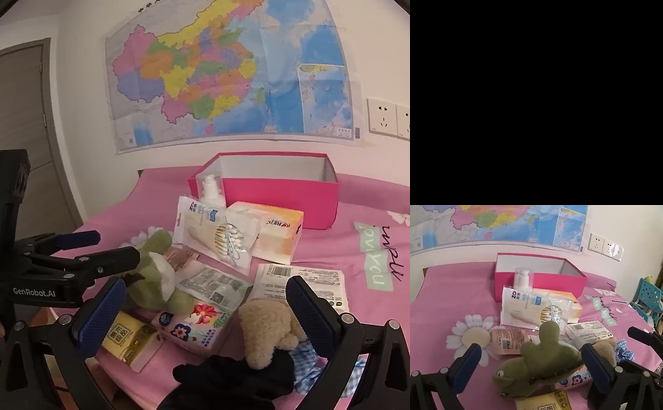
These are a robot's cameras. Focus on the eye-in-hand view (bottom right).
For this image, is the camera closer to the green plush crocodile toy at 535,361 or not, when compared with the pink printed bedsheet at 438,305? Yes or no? yes
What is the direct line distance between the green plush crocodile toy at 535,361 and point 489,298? Just about 28.1 centimeters.
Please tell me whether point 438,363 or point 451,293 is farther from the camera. Point 451,293.
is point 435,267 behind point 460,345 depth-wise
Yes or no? yes
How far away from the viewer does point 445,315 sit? Roughly 25.7 centimeters.
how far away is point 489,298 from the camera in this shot Point 489,298 sits about 34.5 centimeters away.
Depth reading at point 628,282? Maybe 65.1 centimeters.
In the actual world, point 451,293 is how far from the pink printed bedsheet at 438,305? The distance is about 7.4 centimeters.
